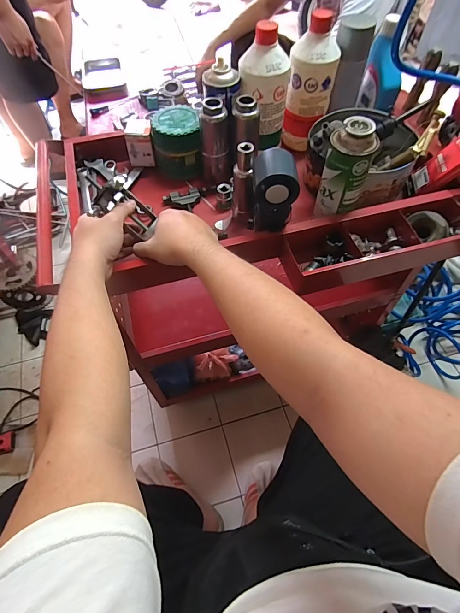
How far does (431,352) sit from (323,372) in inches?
45.32

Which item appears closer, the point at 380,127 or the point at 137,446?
the point at 380,127

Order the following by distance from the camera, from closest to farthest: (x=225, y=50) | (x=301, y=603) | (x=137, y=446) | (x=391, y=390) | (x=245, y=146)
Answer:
(x=391, y=390)
(x=301, y=603)
(x=245, y=146)
(x=137, y=446)
(x=225, y=50)

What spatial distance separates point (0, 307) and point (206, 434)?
3.007ft

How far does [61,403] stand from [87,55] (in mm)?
2668

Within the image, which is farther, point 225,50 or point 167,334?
point 225,50

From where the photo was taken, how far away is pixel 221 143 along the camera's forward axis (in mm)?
637

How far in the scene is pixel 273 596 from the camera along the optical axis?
34.9 centimetres

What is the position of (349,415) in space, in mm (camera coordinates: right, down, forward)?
(87, 79, 254)

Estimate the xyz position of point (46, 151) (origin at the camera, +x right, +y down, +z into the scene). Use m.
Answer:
(-0.355, -0.301, 0.679)

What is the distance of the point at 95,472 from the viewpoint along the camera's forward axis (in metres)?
0.23

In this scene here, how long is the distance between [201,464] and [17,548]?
93.4 centimetres

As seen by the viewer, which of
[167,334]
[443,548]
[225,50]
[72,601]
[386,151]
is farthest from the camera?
[225,50]

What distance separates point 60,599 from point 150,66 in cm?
249.8

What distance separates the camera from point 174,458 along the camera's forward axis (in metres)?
1.06

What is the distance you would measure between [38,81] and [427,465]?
5.927ft

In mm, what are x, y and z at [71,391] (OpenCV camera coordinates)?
(-122, 66, 270)

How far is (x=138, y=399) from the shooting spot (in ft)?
3.77

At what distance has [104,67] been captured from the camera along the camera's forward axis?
2.06 meters

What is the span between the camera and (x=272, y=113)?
2.109 ft

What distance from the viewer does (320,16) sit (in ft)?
1.94

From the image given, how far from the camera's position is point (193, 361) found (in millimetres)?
1033

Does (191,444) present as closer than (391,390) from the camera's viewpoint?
No
